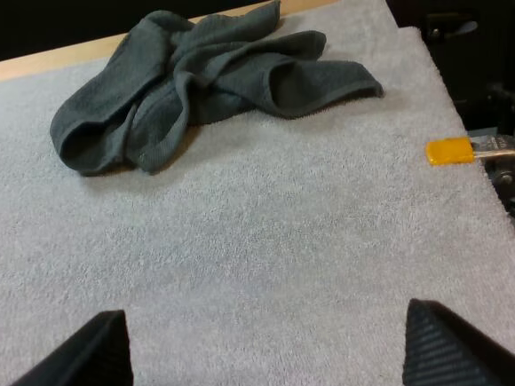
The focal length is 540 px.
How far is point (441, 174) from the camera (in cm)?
43.5
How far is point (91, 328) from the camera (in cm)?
10.1
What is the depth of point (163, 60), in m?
0.574
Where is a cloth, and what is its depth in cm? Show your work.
Position in the image: (176, 74)
Endpoints: (51, 126), (323, 34)
Apparent span = sqrt((323 - 51)**2 + (126 - 34)**2) = 287 px
Actual span ~ 29.9 cm
Depth = focal length * actual span / apparent span = 540 * 29.9 / 287 = 56.3 cm
